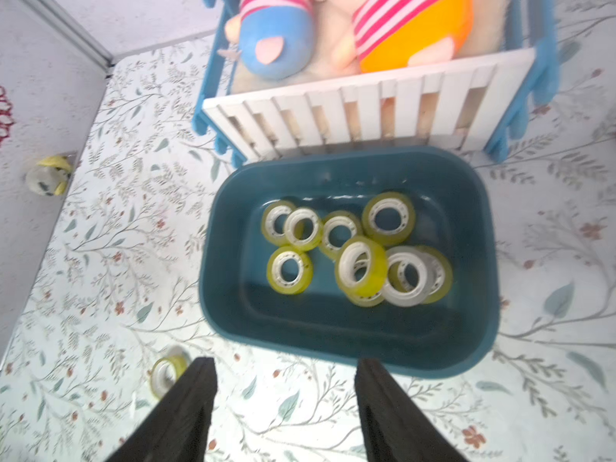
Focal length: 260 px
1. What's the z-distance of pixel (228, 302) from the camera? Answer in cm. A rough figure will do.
Close to 28 centimeters.
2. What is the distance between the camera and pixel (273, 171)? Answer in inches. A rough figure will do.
11 inches.
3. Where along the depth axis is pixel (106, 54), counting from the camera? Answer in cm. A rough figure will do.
Roughly 57 centimeters.
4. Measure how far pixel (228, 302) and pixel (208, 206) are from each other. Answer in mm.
Around 144 millimeters, point to point.
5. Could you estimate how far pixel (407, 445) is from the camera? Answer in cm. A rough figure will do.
Somewhere near 6 centimeters.
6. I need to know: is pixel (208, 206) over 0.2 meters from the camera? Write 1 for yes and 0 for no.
1
